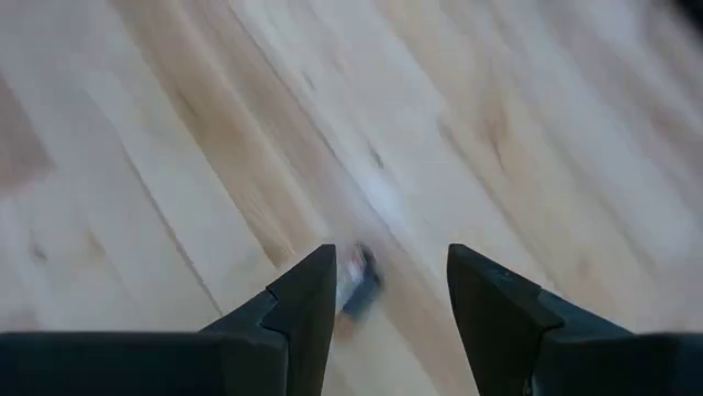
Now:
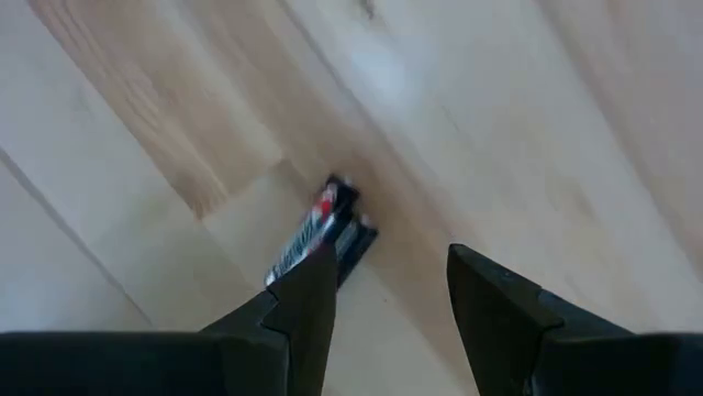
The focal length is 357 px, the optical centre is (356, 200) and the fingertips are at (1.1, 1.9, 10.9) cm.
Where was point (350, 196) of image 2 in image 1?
[369, 259]
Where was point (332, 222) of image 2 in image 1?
[361, 278]
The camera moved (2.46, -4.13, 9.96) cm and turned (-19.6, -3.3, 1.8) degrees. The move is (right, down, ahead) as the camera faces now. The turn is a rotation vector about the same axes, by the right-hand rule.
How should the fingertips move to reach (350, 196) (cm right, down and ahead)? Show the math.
Match in image 1: (369, 259)
Lens distortion: small
Corrected for the turn = (369, 259) rotated by (19.6, 3.3, -1.8) degrees = (390, 135)
Parallax in y = 135 - 196 = -61 px
Pixels from centre = 135 - 200 = -65 px
Depth = (focal length * move down - pixels from centre * move ahead) / parallax = (357 * (-4.13) - (-65) * 9.96) / (-61) = (-1474.41 - (-647.4)) / (-61) = -827.01 / (-61) = 13.6 cm
Right of the camera = (x - centre x) * depth / focal length = (350 - 356) * 13.6 / 357 = -0.2 cm
Down from the camera = (y - centre y) * depth / focal length = (196 - 200) * 13.6 / 357 = -0.2 cm
From the fingertips = (right, down, depth) - fingertips = (-0.2, -0.2, 13.6) - (1.1, 1.9, 10.9) = (-1.3, -2.1, 2.7) cm
Is that point where the fingertips would close? no
